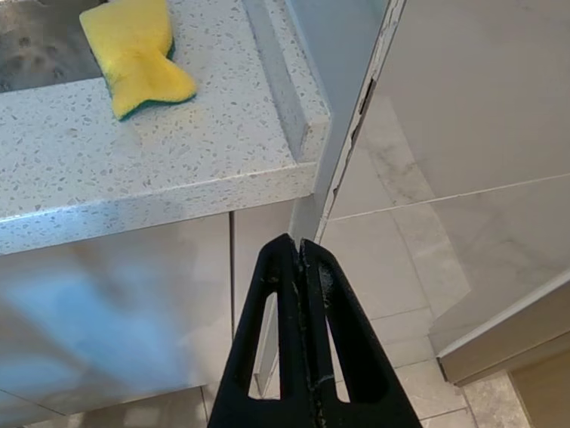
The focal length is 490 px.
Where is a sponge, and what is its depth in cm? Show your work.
Pixel: (139, 52)
Opposite edges: (100, 68), (172, 42)
Size in pixels = √((172 - 100)² + (68 - 42)²) = 77 px
Actual size ≈ 5.4 cm
Depth = focal length · actual size / size in pixels = 490 · 5.4 / 77 = 34.4 cm
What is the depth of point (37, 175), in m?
0.310
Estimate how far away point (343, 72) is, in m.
0.267
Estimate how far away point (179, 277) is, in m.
0.475
